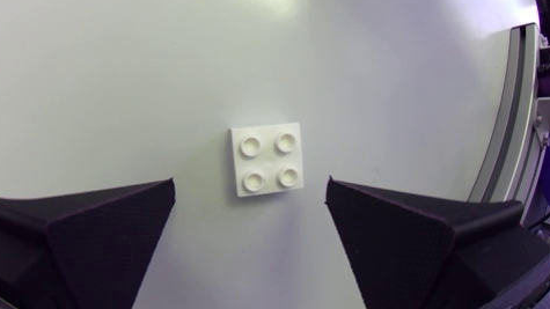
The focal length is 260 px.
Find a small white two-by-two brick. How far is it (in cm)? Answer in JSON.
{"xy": [266, 145], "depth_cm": 12.7}
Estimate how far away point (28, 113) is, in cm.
12.0
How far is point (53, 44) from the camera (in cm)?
12.1
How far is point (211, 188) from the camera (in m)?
0.133
